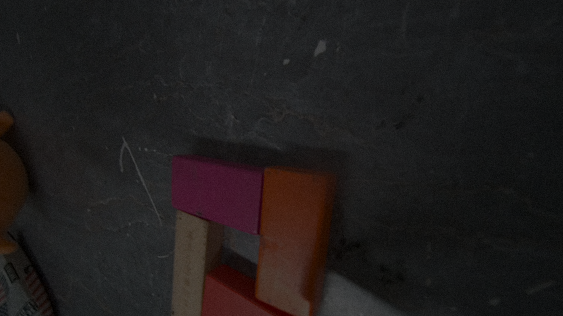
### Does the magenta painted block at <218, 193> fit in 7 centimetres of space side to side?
yes

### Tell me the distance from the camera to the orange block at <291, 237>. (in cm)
roughly 10.7 centimetres

